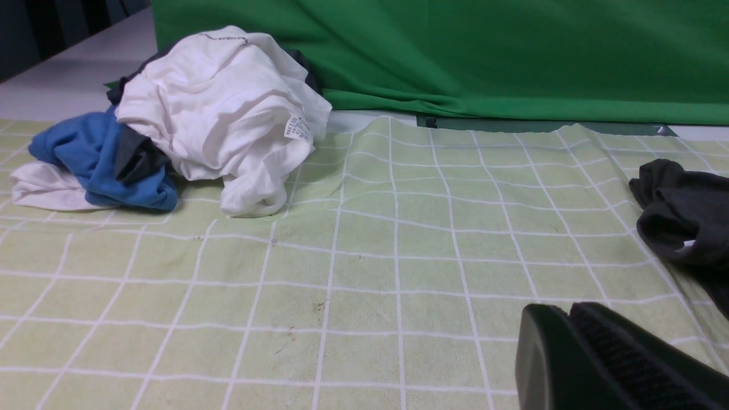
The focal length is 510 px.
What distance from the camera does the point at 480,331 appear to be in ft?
1.07

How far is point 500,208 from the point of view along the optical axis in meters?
0.45

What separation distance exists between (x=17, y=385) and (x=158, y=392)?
0.08m

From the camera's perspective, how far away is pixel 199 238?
0.40 meters

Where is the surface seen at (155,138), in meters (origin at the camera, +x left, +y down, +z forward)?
(0.178, -0.061, 0.435)

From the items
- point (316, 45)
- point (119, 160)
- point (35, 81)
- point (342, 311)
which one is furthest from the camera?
point (35, 81)

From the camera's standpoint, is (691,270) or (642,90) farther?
(642,90)

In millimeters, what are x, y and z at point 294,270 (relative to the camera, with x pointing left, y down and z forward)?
(52, 42, 366)

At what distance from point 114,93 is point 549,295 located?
41.5 cm

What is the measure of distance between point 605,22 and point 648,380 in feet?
1.94

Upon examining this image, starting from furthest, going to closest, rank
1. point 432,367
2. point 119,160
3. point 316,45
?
point 316,45
point 119,160
point 432,367

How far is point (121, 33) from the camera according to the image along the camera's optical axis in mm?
897

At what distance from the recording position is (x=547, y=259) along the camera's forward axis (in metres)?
0.39

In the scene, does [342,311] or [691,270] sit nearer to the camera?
[342,311]

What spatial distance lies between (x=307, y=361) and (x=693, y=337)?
0.24 meters

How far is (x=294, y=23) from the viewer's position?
1.924 ft

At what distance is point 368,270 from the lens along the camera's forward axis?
1.220 feet

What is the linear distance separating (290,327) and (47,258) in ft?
0.63

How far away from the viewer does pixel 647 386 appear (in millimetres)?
84

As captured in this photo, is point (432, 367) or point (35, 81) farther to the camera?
point (35, 81)

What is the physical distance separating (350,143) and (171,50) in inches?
7.66

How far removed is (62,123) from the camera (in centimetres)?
45.2

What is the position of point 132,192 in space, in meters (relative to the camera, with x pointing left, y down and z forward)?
(0.188, -0.015, 0.414)
